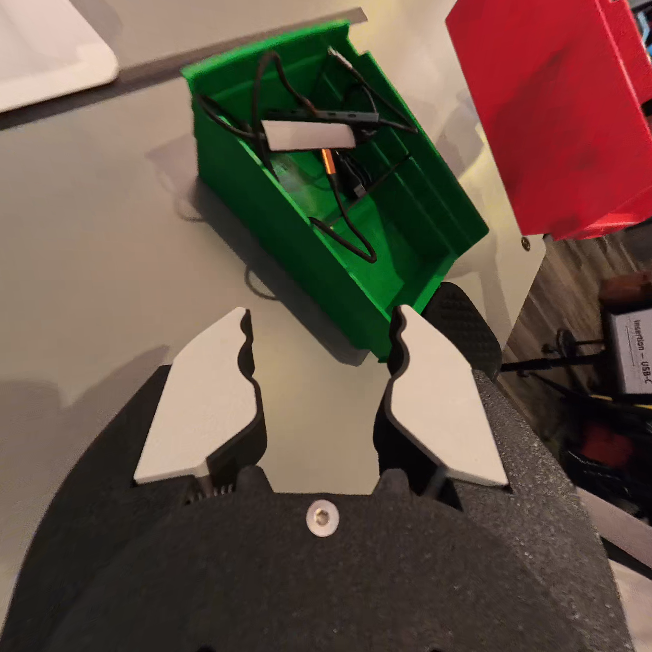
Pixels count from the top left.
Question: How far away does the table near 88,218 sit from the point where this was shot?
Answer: 9.2in

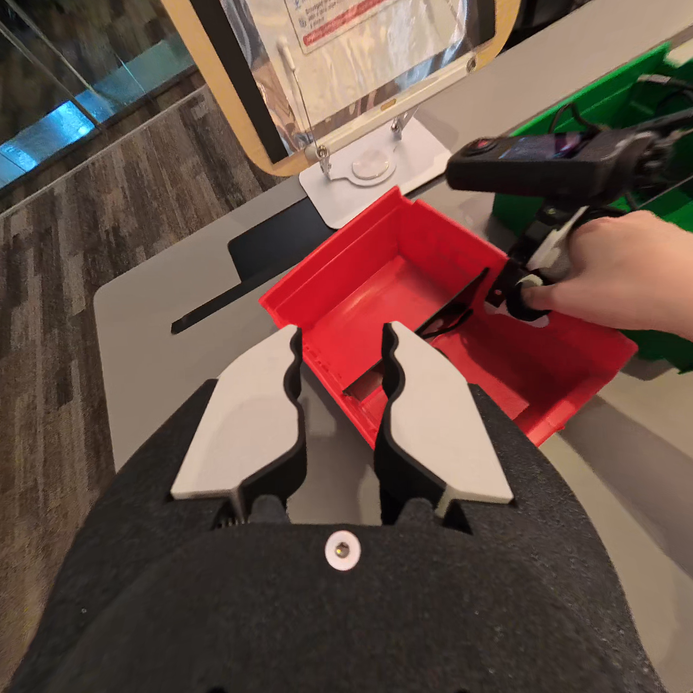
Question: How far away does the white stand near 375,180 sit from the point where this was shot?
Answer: 18.6in

